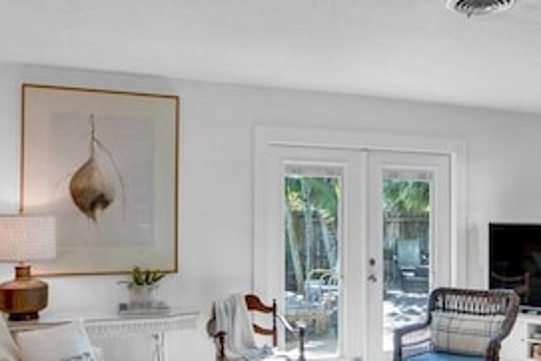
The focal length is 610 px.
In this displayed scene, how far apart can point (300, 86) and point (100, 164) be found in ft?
4.99

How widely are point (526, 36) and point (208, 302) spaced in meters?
2.72

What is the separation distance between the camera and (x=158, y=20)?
3.13 m

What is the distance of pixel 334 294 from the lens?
4.82m

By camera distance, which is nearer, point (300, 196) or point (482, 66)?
point (482, 66)

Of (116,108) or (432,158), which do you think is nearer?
(116,108)

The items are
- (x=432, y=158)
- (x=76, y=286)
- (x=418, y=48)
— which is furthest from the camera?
(x=432, y=158)

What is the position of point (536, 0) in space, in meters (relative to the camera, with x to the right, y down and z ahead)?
(1.19, -0.80, 2.67)

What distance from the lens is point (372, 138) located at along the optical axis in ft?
16.0

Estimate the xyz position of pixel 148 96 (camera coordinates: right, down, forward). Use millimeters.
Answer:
(-816, -565, 4316)

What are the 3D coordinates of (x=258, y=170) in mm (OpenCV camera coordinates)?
(-73, -66, 4544)

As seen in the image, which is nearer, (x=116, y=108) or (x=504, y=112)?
(x=116, y=108)

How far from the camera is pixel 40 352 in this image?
113 inches

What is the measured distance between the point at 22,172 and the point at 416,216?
119 inches

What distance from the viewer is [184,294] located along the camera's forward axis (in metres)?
4.33

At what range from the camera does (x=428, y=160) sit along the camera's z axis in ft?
16.8

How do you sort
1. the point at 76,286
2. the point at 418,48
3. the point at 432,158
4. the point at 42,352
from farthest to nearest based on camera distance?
the point at 432,158, the point at 76,286, the point at 418,48, the point at 42,352

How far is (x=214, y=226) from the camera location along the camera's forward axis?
4.44 metres

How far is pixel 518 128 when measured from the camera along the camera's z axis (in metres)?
5.39

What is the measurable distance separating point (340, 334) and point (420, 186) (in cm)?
142

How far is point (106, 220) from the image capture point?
418cm

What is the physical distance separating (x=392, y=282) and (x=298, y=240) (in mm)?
951

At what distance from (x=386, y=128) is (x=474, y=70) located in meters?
1.13
